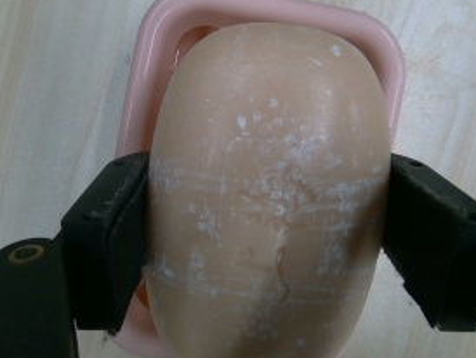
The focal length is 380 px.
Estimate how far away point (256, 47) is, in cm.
7.8
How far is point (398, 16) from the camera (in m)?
0.146
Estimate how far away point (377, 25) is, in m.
0.116
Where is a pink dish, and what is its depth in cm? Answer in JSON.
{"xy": [200, 7], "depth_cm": 12.1}
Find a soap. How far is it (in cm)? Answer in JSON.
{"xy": [268, 171], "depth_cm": 7.3}
